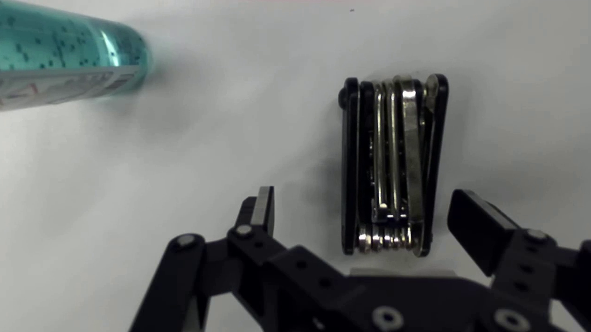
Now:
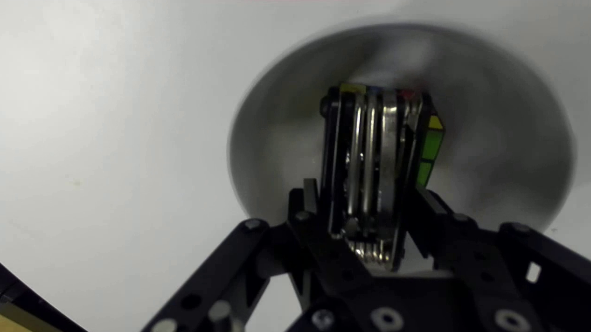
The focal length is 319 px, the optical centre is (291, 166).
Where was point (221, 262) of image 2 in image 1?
on the gripper
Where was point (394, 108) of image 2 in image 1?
moved
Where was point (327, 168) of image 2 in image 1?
moved
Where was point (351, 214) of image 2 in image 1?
moved
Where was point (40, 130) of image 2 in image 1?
out of view
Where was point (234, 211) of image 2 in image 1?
out of view
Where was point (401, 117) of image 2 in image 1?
moved
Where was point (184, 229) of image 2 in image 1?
out of view
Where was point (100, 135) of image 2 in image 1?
out of view
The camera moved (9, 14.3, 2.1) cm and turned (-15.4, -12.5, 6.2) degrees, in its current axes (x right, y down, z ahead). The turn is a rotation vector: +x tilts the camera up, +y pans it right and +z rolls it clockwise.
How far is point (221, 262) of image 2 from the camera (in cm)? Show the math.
In image 1: it moves with the camera, so can't triangulate
Depth by eye ≈ 10.2 cm
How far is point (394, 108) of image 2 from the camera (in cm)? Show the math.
In image 1: it moved, so can't triangulate
Depth by eye ≈ 14.4 cm
